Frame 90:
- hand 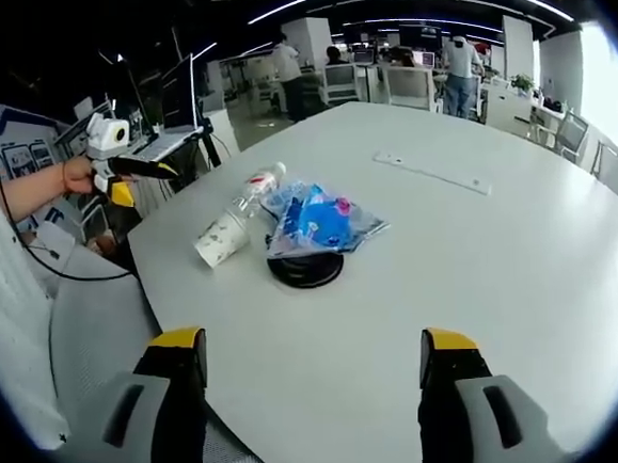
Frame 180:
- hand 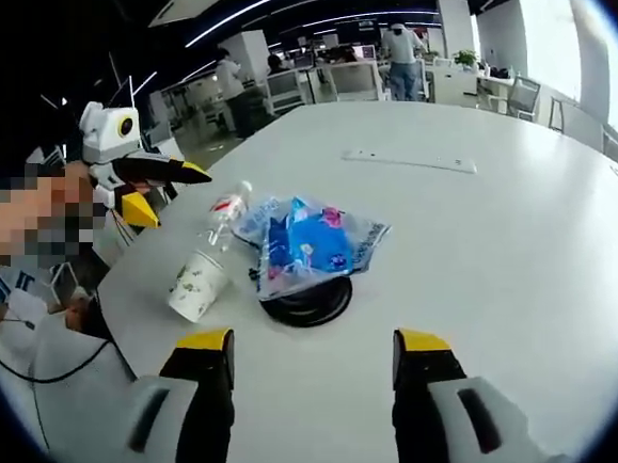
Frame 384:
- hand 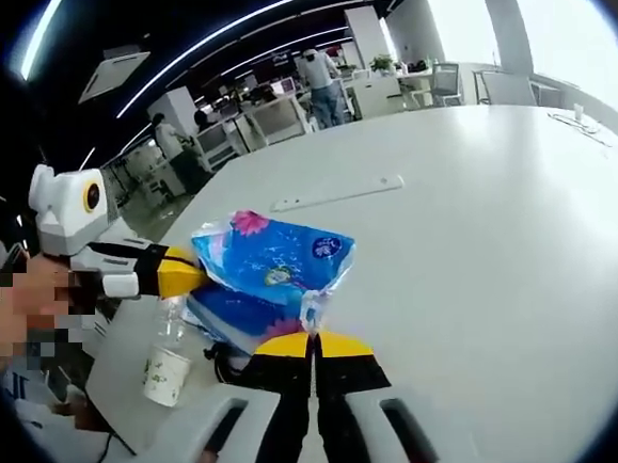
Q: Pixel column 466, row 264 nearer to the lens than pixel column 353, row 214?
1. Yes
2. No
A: 1
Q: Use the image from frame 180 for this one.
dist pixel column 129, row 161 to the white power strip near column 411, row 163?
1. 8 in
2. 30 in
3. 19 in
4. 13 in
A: 3
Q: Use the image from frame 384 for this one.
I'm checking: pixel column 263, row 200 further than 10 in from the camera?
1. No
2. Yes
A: 2
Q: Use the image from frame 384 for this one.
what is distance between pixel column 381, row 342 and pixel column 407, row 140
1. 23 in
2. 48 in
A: 1
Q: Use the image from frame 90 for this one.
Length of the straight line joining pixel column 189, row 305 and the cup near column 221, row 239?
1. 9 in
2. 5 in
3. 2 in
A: 2
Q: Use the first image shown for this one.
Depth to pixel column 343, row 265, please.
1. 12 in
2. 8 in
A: 1
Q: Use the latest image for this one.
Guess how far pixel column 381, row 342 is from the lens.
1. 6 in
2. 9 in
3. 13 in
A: 2
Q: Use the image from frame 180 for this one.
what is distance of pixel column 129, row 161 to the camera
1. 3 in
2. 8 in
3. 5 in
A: 2
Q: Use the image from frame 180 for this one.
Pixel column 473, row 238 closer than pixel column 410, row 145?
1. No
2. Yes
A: 2
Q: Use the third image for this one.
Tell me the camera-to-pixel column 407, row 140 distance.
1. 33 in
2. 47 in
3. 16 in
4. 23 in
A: 4
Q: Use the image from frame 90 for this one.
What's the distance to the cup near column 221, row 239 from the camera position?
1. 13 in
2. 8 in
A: 1
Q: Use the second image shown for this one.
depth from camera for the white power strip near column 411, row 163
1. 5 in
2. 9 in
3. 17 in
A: 3
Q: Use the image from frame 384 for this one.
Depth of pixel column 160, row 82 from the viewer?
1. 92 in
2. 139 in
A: 2
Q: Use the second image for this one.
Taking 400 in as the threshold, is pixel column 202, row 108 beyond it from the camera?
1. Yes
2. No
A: 2
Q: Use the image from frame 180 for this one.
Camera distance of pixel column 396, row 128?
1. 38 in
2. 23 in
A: 2
